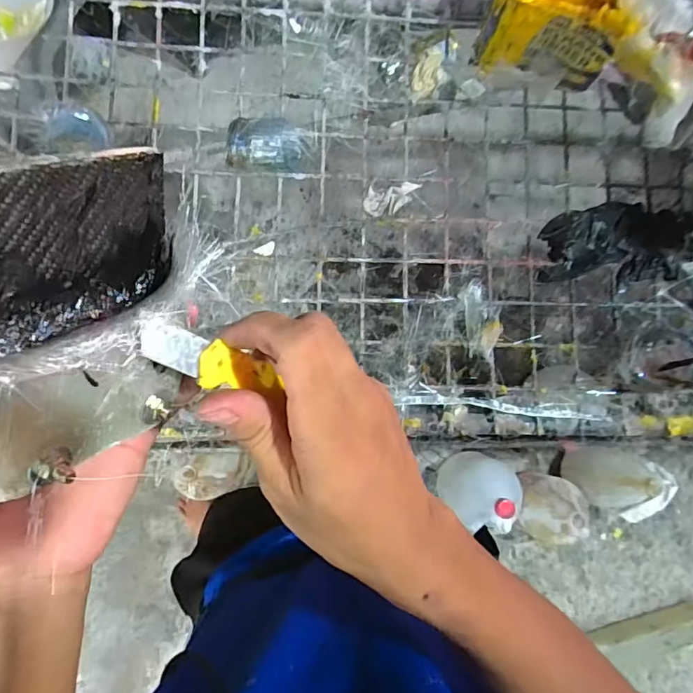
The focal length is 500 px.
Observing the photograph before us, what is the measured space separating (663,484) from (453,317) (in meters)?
0.739

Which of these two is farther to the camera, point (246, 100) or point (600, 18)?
point (246, 100)

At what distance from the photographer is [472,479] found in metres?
1.130

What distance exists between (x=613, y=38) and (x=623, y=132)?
0.517 ft

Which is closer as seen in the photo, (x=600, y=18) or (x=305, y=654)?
(x=305, y=654)

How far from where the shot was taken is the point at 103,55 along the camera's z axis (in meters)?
0.653

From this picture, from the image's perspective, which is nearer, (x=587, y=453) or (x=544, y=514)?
(x=544, y=514)

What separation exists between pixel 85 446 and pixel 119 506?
0.190 ft

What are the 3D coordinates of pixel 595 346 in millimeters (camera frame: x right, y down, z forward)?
(323, 0, 641)

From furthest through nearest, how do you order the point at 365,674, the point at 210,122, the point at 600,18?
the point at 210,122 → the point at 600,18 → the point at 365,674

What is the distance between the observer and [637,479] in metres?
1.043

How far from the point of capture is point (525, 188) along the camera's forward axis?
0.682 meters

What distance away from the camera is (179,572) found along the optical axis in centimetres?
65.1

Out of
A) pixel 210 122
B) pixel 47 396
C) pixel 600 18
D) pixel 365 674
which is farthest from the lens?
pixel 210 122

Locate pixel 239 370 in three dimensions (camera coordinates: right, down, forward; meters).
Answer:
(-0.051, 0.011, 0.236)

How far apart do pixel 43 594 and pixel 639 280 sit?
69.2cm

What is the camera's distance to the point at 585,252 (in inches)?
25.55

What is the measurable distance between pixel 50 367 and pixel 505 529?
1.065 metres

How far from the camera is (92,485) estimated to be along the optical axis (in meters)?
0.241

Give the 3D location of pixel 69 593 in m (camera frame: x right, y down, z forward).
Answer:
(-0.138, 0.123, 0.248)

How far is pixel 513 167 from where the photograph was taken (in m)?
0.684

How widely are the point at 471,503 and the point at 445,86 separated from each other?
2.793 ft

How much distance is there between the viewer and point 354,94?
2.200 ft
